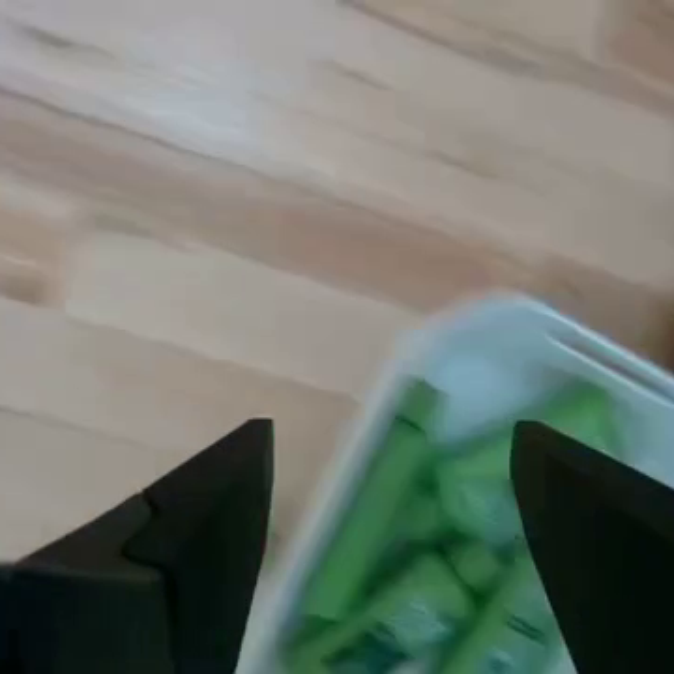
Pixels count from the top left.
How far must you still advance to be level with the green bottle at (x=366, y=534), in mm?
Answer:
About 107 millimeters along the axis.
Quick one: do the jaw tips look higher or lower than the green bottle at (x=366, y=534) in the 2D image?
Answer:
The jaw tips are higher in the 2D image.
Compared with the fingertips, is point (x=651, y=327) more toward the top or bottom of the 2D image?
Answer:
Point (x=651, y=327) is closer to the top edge than the fingertips.
